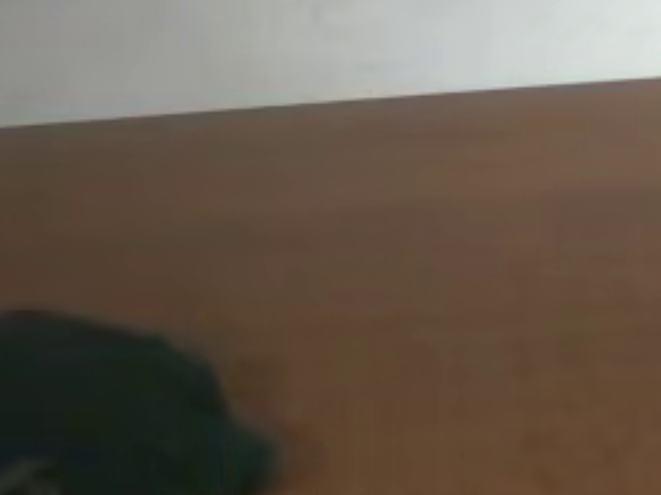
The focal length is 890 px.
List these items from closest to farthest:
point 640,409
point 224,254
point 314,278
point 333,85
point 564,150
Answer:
point 640,409
point 314,278
point 224,254
point 564,150
point 333,85

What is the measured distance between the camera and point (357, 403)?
1.199 feet

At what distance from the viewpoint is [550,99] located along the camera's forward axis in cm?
58.4

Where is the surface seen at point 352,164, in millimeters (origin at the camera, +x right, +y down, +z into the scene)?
(15, -51, 542)

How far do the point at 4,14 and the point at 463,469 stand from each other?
46.4 cm

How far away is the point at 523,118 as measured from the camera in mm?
565

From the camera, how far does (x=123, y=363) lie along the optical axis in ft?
1.182

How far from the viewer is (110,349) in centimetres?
36.4

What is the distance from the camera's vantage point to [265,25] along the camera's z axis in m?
0.610

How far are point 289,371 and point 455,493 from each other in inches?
3.98

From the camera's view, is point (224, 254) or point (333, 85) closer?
point (224, 254)

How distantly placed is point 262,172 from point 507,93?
0.584 ft

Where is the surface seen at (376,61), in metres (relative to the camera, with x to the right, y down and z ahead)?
(0.033, -0.130, 0.613)

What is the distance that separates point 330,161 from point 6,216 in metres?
0.186

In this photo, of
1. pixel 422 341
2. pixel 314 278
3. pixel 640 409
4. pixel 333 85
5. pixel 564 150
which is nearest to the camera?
pixel 640 409

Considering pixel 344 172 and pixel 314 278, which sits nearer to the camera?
pixel 314 278

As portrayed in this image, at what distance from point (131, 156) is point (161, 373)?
0.878 ft

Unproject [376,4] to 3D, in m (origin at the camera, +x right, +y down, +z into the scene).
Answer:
(0.032, -0.164, 0.592)

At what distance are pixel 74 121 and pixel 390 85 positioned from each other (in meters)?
0.223

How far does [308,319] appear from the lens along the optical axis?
0.419 metres

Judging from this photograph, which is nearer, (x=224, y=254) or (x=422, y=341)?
(x=422, y=341)

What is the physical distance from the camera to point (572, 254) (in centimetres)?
42.9

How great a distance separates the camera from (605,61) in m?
0.593
